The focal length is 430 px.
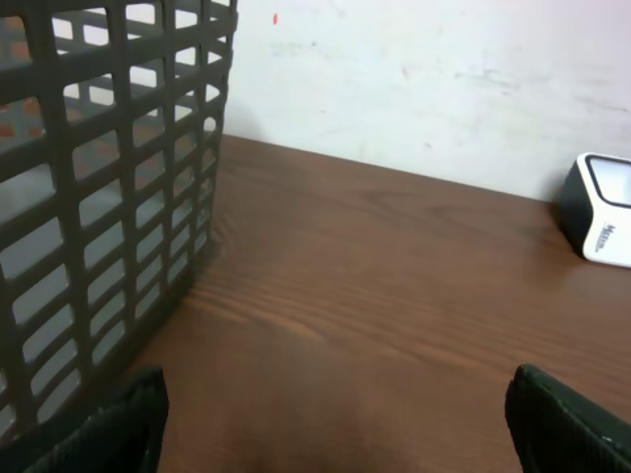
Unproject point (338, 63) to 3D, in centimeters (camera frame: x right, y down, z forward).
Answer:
(3.0, -22.5, 55.3)

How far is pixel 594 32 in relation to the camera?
1.549 ft

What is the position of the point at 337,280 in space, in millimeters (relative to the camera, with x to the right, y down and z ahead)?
(20, 40, 388)

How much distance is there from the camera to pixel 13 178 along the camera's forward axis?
0.150 metres

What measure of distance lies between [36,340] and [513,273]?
40.2 cm

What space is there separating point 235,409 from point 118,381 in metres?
0.077

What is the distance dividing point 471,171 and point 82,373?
0.522 m

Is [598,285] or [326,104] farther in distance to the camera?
[326,104]

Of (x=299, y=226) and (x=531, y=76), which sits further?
(x=531, y=76)

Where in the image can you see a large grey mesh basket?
[55,197]

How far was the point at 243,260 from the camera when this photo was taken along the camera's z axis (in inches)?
15.61

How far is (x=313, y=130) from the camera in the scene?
0.608 metres

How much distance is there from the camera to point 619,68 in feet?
1.588

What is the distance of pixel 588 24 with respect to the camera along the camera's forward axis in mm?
469

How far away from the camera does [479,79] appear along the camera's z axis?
20.63 inches

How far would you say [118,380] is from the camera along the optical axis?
27.7 cm

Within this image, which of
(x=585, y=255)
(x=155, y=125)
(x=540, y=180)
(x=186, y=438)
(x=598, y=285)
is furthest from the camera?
(x=540, y=180)

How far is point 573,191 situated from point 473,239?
151 millimetres
